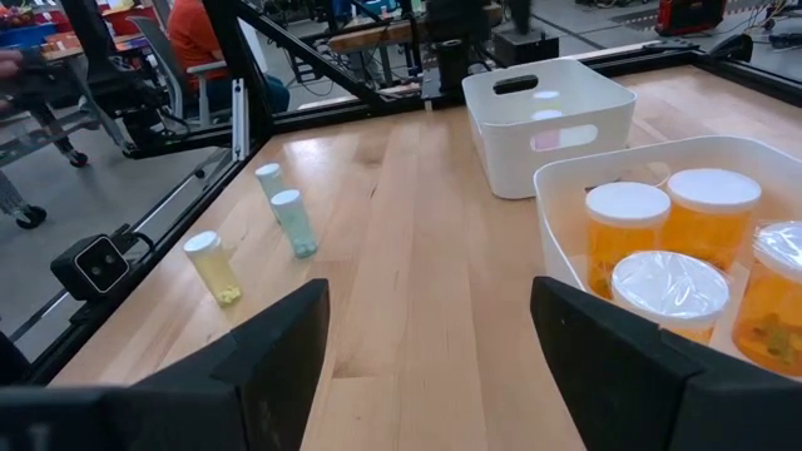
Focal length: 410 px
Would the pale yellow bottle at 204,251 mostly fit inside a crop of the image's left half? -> Yes.
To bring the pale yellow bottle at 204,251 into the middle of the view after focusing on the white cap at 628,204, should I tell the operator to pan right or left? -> Left.
